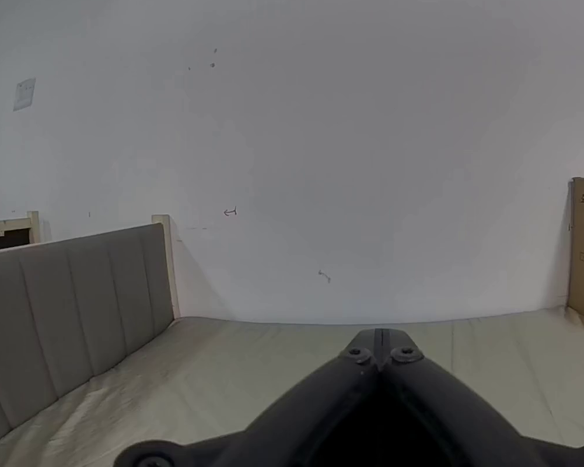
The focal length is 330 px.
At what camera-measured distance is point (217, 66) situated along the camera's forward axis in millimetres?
1140

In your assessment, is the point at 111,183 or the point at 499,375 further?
the point at 111,183

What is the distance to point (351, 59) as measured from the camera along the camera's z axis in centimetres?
102.4

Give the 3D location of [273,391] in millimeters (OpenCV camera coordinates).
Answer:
(-61, 378, 752)

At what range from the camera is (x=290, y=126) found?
110.7 cm

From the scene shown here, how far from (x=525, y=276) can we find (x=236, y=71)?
1.314 meters

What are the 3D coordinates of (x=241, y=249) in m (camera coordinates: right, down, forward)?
(-0.185, 0.059, 1.208)

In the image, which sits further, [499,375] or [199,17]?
[199,17]

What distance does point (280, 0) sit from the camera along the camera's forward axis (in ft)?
3.445

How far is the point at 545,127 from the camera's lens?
890 millimetres

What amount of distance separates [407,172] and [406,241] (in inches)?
9.26

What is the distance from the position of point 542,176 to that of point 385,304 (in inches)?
28.97

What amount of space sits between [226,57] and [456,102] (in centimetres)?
86.6

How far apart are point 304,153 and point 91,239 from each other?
2.398 feet

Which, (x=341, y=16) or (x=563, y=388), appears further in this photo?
(x=341, y=16)

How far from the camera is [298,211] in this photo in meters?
1.141

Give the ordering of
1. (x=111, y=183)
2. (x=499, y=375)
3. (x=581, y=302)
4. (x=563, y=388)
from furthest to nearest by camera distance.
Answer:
(x=111, y=183), (x=581, y=302), (x=499, y=375), (x=563, y=388)

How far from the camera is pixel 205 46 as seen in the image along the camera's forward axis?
3.748 ft

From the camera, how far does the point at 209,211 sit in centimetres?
121.8

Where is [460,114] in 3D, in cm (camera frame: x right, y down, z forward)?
(55.9, -40.3, 96.5)

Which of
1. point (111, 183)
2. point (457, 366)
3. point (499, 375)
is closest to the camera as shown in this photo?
point (499, 375)

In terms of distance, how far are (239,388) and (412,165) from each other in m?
0.850

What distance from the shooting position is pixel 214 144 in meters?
1.180
